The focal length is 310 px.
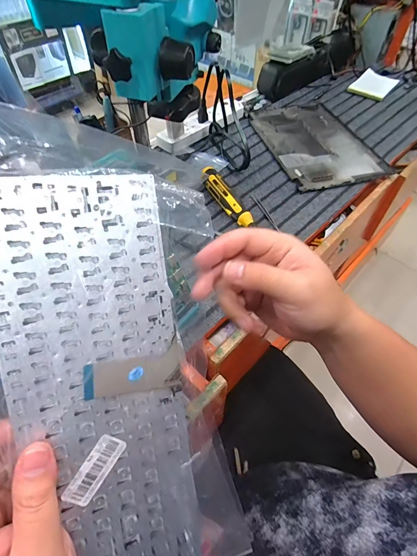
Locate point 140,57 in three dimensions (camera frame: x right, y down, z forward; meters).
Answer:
(-0.092, -0.298, 0.423)

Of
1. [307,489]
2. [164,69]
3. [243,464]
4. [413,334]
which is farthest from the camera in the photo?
[413,334]

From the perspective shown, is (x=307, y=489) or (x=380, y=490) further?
(x=307, y=489)

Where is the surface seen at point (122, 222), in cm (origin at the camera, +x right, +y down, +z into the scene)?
(-5.8, -3.8, 21.2)

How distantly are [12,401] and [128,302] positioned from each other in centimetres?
9.1

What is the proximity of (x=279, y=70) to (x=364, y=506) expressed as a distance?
97.9cm

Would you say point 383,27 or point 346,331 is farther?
point 383,27

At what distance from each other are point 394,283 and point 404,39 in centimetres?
99.9

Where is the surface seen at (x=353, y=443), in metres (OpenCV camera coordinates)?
(0.250, 0.285, 0.540)

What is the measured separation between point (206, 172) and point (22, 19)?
240.2cm

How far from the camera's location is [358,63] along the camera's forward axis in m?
1.033

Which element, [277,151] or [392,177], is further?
[277,151]

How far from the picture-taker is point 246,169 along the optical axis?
2.294 feet

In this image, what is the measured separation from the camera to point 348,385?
0.326 m

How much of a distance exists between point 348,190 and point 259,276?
51.2 cm

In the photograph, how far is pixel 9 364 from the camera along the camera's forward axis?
0.622ft

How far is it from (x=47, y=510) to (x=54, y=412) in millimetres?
54

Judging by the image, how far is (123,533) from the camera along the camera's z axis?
233mm

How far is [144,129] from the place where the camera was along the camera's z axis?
25.41 inches

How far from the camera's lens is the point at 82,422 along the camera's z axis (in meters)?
0.211

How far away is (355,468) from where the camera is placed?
0.510 meters

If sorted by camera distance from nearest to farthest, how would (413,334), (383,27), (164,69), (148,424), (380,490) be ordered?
(148,424), (380,490), (164,69), (383,27), (413,334)

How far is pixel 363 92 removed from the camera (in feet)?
3.045
